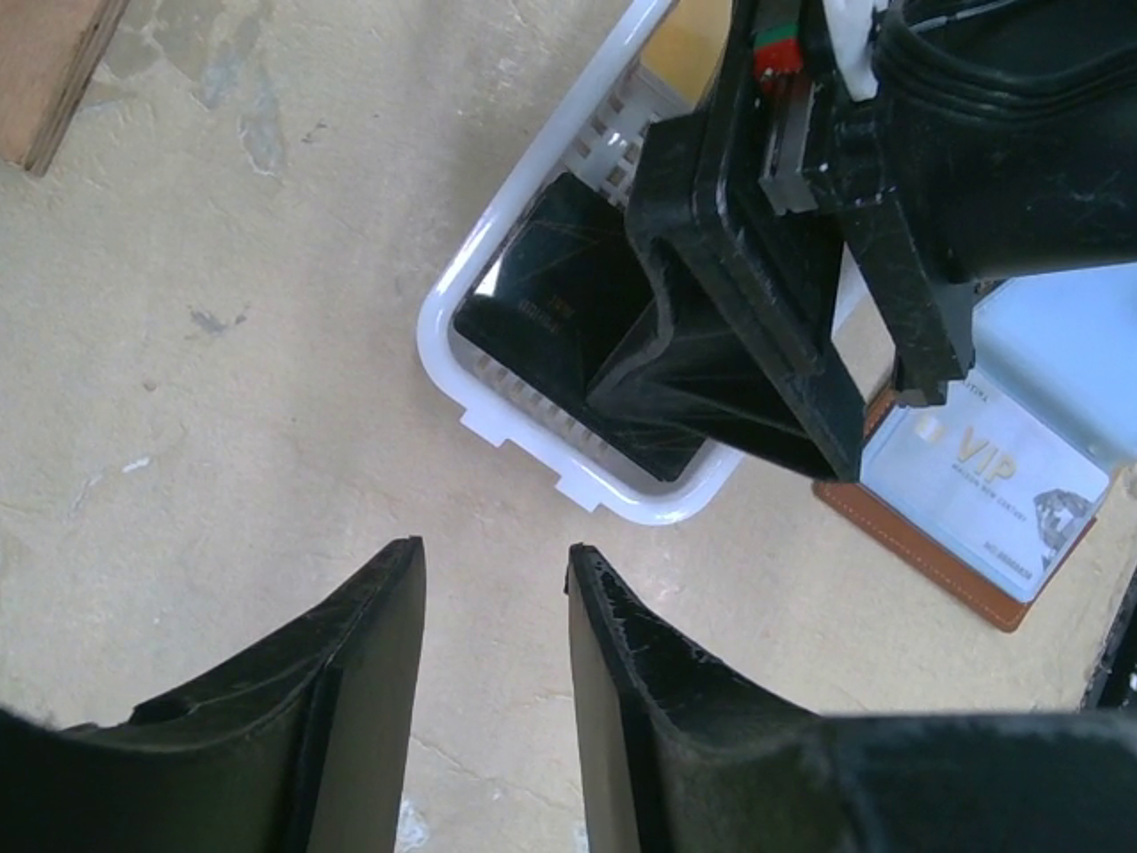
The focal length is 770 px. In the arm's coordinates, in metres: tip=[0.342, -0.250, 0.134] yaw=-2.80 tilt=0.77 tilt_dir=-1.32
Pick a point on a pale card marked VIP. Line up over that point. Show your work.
Pale card marked VIP: pixel (997, 507)
Where the gripper would land: (478, 476)
Offset right in the image ≈ 0.196 m
Offset up in the image ≈ -0.013 m
Image right, in the arm's axes = (cos(yaw), sin(yaw)) = (cos(-2.80), sin(-2.80)) = (-0.942, -0.335)
Image up, in the arm's axes = (-sin(yaw), cos(yaw)) = (0.335, -0.942)
Move = offset right × image right + offset up × image up = 0.196 × (-0.942, -0.335) + (-0.013) × (0.335, -0.942) = (-0.189, -0.053) m
Target = tip + move = (0.342, -0.250) + (-0.189, -0.053) = (0.153, -0.303) m
Length of the move = √((-0.189)² + (-0.053)²) = 0.196 m
Lined up before the move (within 0.02 m)? 0.196 ≥ 0.02, so no
